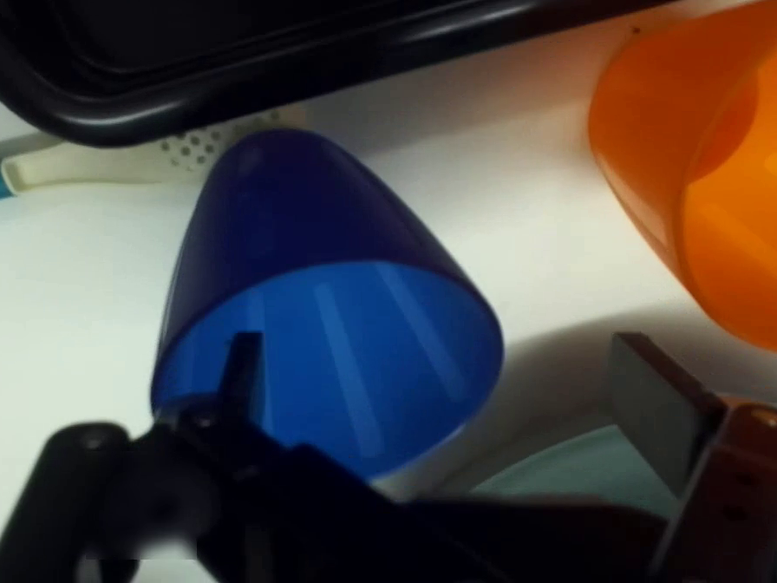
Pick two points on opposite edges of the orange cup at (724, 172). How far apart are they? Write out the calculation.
Real size ≈ 7.1 cm
Edges: (724, 10), (724, 329)
Size in pixels = 329 - 10 = 319 px
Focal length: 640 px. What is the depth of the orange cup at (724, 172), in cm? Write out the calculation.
Distance from the camera = focal length · real size / size in pixels = 640 · 7.1 / 319 = 14.2 cm
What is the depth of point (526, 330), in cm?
22.8
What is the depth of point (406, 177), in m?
0.203
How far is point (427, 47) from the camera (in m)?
0.153
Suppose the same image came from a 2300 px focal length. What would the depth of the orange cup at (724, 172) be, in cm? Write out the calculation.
Distance from the camera = focal length · real size / size in pixels = 2300 · 7.1 / 319 = 51.2 cm
